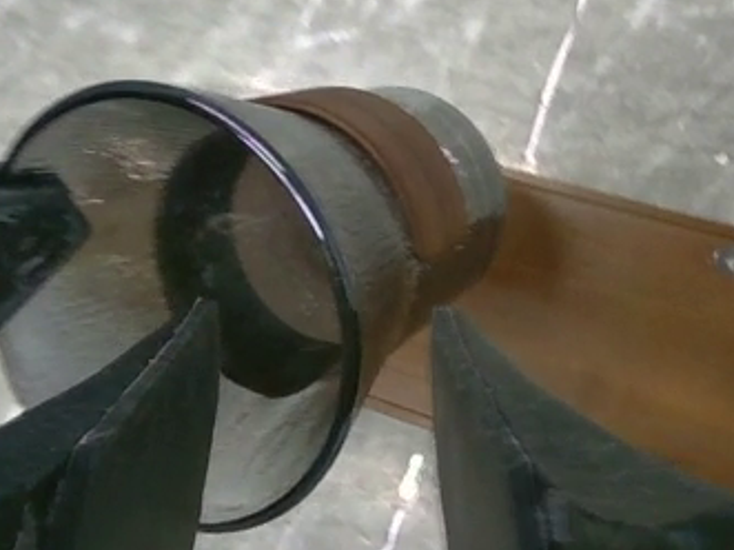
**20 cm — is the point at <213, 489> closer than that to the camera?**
Yes.

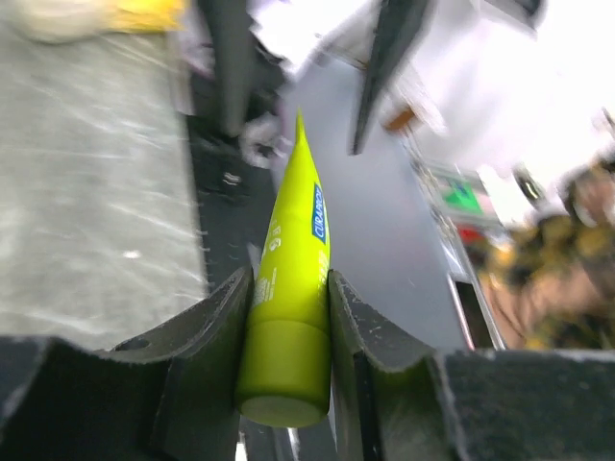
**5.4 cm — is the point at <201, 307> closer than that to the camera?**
No.

